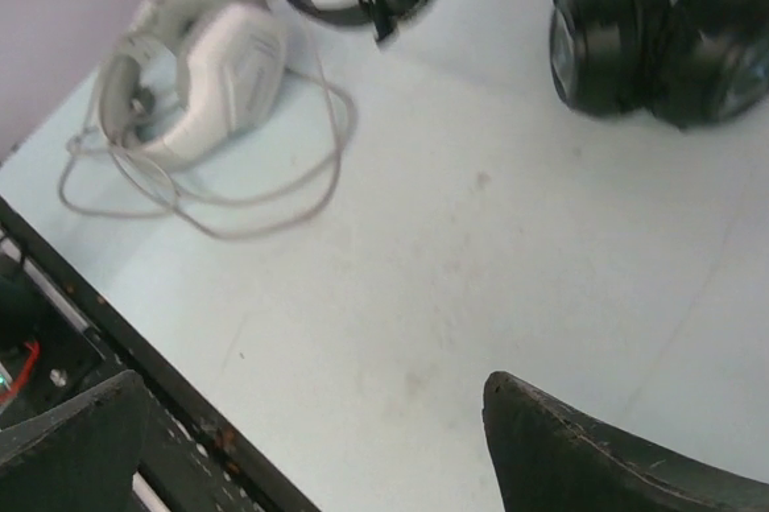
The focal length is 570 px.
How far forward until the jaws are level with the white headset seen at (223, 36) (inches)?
15.6

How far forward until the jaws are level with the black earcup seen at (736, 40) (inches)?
9.8

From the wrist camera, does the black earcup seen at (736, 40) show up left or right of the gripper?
right

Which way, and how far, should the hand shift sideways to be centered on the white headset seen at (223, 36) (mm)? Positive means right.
-76

